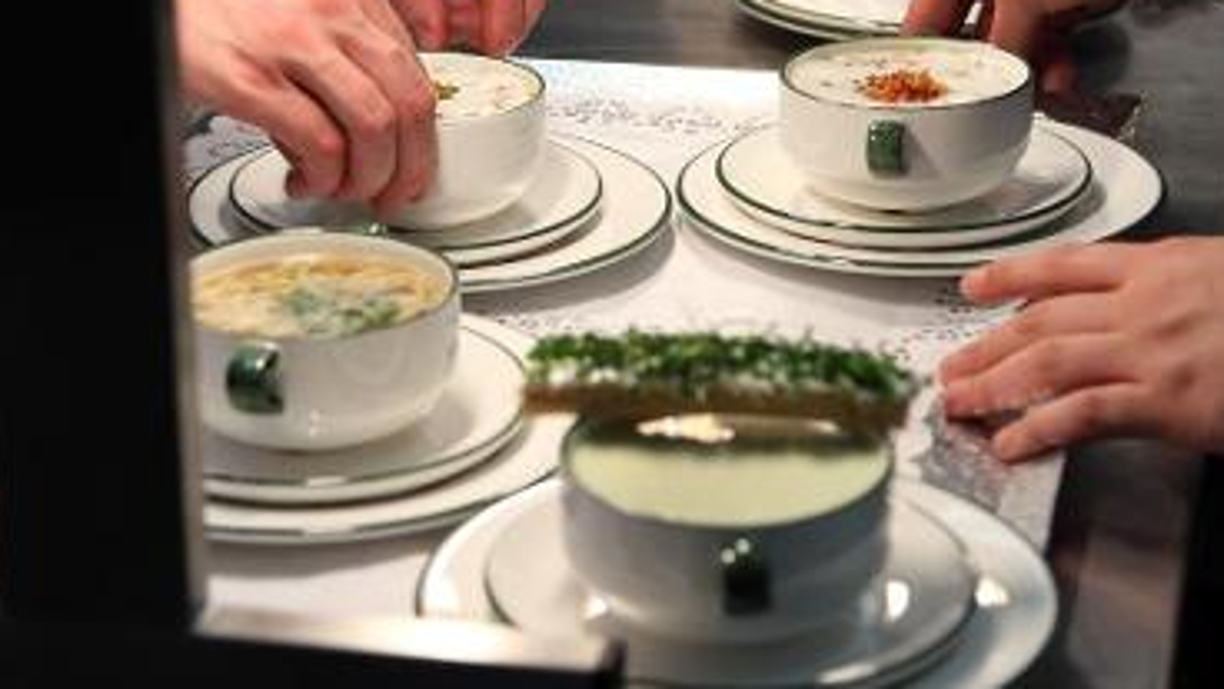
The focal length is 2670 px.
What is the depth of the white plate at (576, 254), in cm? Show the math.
Endpoints: (204, 230), (674, 209)
True span: about 21.4 cm
Apparent span = sqrt((674 - 204)^2 + (230 - 209)^2) = 470 px
Depth = focal length * true span / apparent span = 2670 * 21.4 / 470 = 121.6 cm
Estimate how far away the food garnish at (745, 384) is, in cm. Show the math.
Endpoints: (529, 369), (917, 392)
True span: about 12.1 cm
Apparent span = sqrt((917 - 529)^2 + (392 - 369)^2) = 389 px
Depth = focal length * true span / apparent span = 2670 * 12.1 / 389 = 83.1 cm
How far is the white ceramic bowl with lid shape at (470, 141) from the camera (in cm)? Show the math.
Endpoints: (458, 51), (458, 226)
True span: about 7.7 cm
Apparent span = 226 - 51 = 175 px
Depth = focal length * true span / apparent span = 2670 * 7.7 / 175 = 117.5 cm
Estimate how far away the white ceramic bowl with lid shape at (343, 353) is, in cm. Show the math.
Endpoints: (194, 339), (458, 339)
True span: about 9.3 cm
Apparent span = 458 - 194 = 264 px
Depth = focal length * true span / apparent span = 2670 * 9.3 / 264 = 94.1 cm
